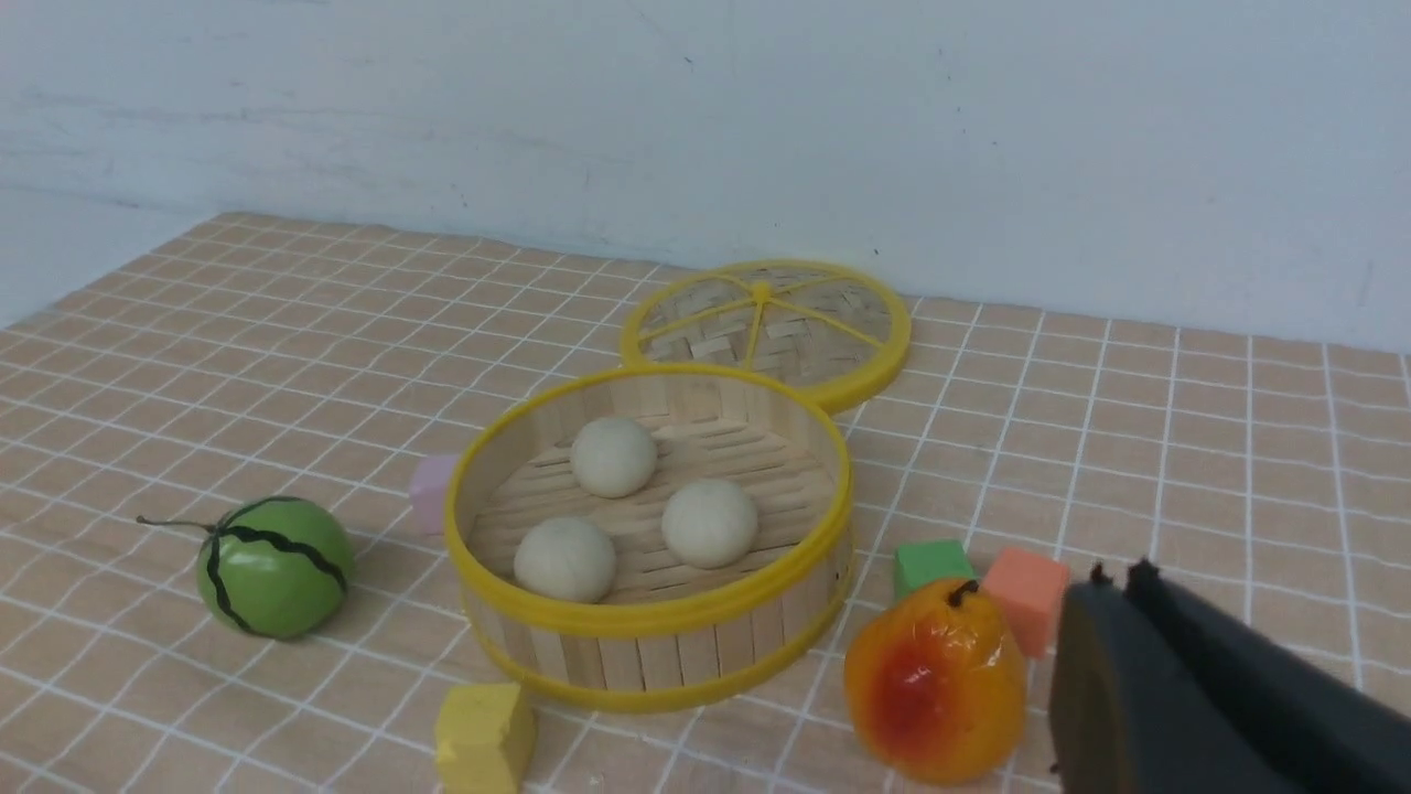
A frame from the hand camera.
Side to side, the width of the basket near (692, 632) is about 0.207 metres.
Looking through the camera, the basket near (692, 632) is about 0.460 metres away.
